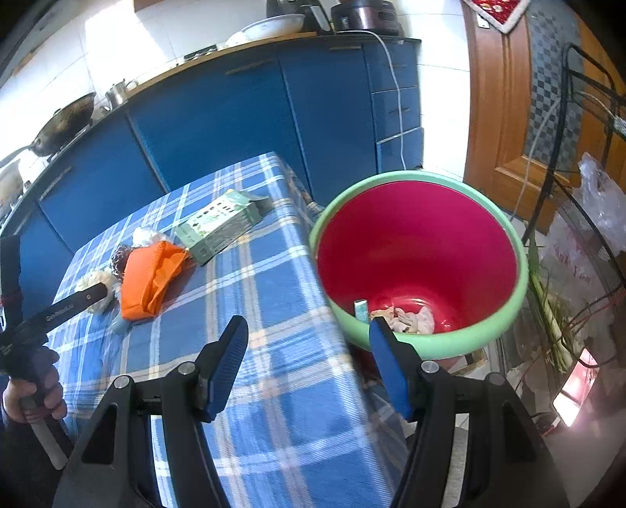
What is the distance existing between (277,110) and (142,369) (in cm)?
74.6

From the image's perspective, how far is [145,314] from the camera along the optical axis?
186 millimetres

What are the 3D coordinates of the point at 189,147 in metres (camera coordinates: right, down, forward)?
(-0.339, -0.312, 0.558)

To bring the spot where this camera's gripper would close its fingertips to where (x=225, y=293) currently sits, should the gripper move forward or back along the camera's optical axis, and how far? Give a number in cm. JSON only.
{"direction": "forward", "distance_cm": 6.5}

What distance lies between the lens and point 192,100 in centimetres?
48.4

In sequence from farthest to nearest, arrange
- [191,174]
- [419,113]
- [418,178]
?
[419,113] → [191,174] → [418,178]

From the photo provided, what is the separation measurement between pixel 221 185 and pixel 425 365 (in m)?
0.36

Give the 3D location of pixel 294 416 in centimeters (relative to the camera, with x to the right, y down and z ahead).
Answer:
(-0.9, 9.2, 11.8)

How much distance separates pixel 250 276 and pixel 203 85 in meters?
0.60

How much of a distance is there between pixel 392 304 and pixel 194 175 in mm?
621

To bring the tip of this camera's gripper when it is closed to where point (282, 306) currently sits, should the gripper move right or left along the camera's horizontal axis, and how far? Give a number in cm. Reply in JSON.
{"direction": "left", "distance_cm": 2.2}

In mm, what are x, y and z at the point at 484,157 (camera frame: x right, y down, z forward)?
(799, -465, 820)

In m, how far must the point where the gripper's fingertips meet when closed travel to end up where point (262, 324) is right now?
0.05

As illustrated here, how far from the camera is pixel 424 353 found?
14.2 centimetres

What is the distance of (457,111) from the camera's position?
836 millimetres

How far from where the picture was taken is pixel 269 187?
30.2 cm

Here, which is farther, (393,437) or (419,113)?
(419,113)

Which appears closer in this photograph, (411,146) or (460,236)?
(460,236)

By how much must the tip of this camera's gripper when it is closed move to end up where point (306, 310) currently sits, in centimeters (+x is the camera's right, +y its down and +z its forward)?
(-0.4, 0.0, 3.8)

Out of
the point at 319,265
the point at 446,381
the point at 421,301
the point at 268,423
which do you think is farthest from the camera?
the point at 421,301

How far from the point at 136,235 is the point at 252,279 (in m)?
0.20

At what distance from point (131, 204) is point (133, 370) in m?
0.58

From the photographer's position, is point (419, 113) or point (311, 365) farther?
point (419, 113)

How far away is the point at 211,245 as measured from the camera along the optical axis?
225 millimetres

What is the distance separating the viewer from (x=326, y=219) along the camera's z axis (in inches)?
11.18

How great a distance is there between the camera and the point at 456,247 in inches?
12.03

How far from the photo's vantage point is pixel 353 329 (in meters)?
0.17
